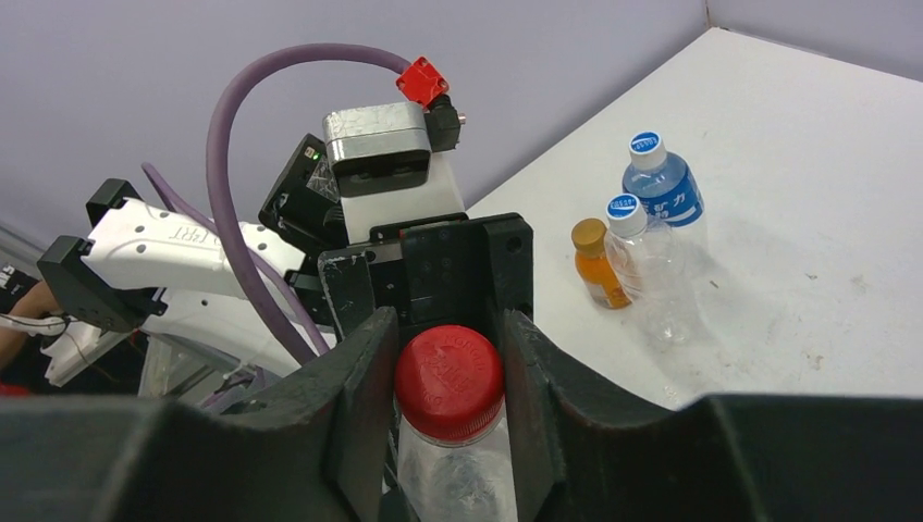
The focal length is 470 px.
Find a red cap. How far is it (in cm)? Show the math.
Location: (450, 369)
Edge pixels: (449, 325), (449, 440)
Apparent span = 440 - 325 = 115 px
Physical span: about 3.2 cm
Distance from the camera = focal length * physical span / apparent span = 470 * 3.2 / 115 = 13.1 cm
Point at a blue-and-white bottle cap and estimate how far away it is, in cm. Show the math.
Location: (645, 147)
Edge pixels: (643, 133), (652, 169)
Apparent span = sqrt((652 - 643)^2 + (169 - 133)^2) = 37 px
Physical span: about 3.5 cm
Distance from the camera = focal length * physical span / apparent span = 470 * 3.5 / 37 = 44.5 cm
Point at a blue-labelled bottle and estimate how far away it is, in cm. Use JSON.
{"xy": [659, 179], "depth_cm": 45.0}
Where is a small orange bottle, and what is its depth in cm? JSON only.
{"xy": [588, 234], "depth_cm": 52.5}
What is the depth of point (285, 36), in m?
0.607
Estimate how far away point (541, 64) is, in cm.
76.2
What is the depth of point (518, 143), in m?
0.834
